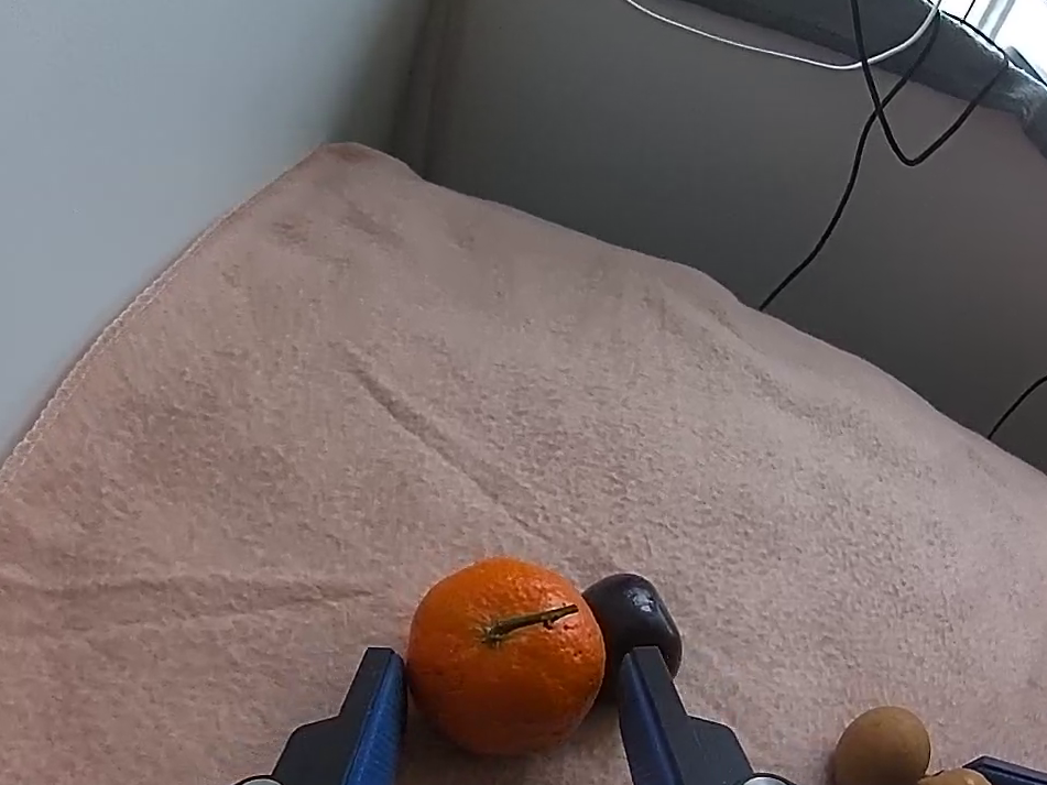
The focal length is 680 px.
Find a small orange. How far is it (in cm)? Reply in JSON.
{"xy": [504, 656], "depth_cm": 10.9}
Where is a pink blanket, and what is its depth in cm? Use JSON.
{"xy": [382, 378], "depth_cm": 17.7}
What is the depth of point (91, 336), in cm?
14.1
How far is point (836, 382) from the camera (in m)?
0.262
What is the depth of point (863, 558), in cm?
19.8
